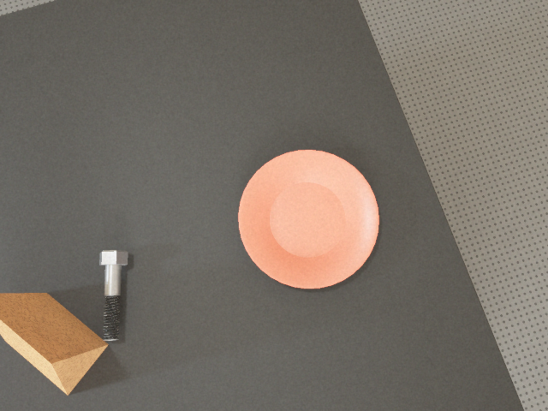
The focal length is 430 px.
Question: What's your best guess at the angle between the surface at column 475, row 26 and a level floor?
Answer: Approximately 0 deg

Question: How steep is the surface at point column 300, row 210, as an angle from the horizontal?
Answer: Approximately 0 deg

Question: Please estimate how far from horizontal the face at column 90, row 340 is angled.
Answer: Approximately 90 deg

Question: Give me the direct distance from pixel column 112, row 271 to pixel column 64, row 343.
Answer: Approximately 8.3 cm

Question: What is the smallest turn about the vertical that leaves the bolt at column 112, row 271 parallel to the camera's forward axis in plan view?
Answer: Approximately 2 deg

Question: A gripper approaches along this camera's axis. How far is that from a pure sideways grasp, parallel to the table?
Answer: Approximately 79 deg

